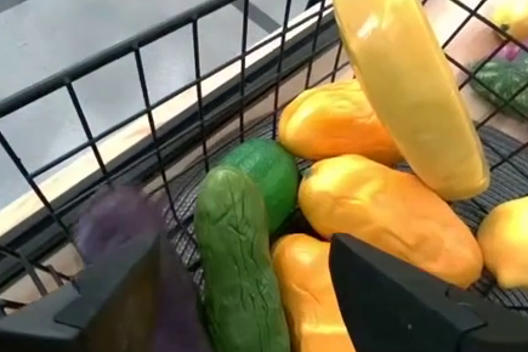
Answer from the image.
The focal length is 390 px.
Vertically, in the gripper's view, how far is the cucumber from the jaws' center line?
Shift 3.9 cm down to line up.
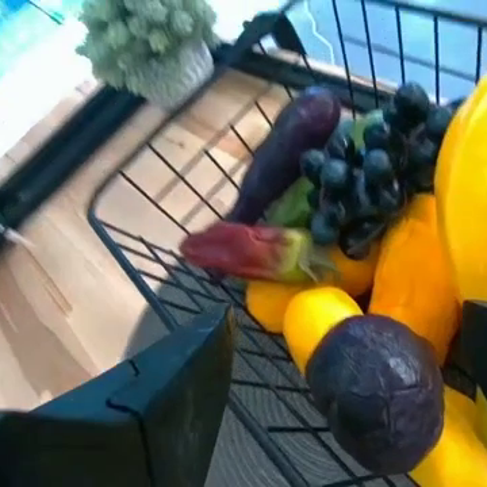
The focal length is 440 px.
Vertically, in the gripper's view, how far is the plum at (x=378, y=386) from the jaws' center line?
Shift 5.1 cm down to line up.
